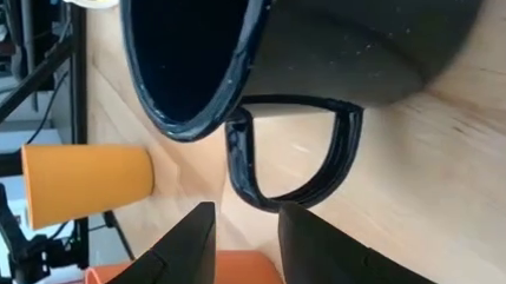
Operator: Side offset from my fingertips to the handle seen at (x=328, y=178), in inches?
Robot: Right by 1.3 in.
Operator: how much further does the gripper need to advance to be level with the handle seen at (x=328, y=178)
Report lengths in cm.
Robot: 3.5 cm.
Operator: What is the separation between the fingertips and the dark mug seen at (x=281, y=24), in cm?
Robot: 5.3 cm.
